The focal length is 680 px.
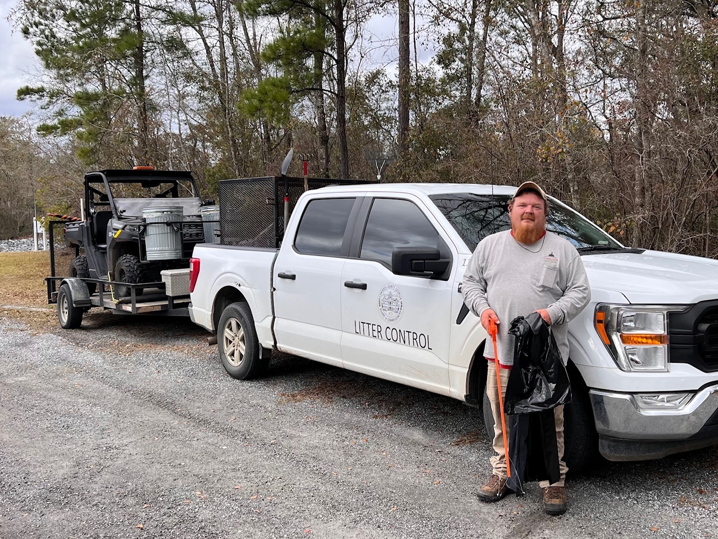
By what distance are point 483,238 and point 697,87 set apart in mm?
5374

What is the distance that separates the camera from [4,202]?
170ft

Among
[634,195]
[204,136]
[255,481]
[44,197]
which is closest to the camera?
[255,481]

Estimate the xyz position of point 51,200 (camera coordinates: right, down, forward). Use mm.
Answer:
(-10612, -2397, 23449)

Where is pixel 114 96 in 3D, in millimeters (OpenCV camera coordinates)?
(-7392, -5213, 20505)

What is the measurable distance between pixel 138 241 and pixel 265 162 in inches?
367

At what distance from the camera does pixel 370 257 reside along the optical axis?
535cm

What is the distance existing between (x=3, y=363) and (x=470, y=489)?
6.43 metres

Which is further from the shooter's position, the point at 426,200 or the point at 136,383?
the point at 136,383

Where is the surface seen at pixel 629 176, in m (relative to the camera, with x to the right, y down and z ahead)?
(3.44, -1.17, 8.53)

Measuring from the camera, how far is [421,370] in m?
4.84

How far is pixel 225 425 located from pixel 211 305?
202 cm

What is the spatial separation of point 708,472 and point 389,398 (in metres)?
2.78

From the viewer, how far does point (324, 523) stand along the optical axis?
376 centimetres

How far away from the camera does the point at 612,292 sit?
152 inches

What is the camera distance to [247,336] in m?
6.74

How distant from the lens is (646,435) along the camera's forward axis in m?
3.77

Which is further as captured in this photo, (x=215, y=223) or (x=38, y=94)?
(x=38, y=94)

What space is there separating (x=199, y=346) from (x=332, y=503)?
18.1 ft

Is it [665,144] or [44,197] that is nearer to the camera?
[665,144]

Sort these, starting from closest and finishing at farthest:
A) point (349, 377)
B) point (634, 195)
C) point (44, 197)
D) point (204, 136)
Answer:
point (349, 377), point (634, 195), point (204, 136), point (44, 197)

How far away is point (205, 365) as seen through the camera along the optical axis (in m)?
7.84

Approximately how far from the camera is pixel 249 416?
19.0ft
